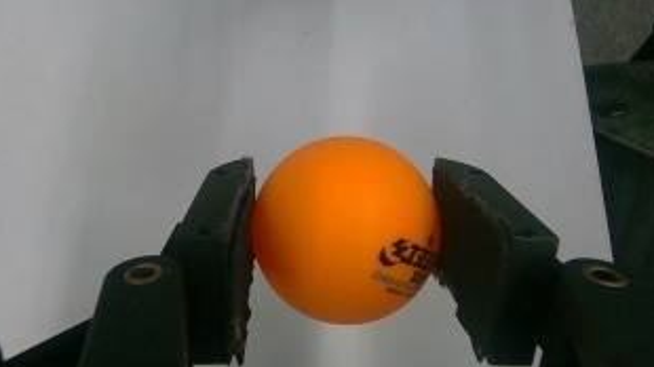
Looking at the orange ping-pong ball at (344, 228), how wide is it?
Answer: Something like 36 mm.
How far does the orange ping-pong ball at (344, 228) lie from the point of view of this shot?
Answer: The depth is 77 mm.
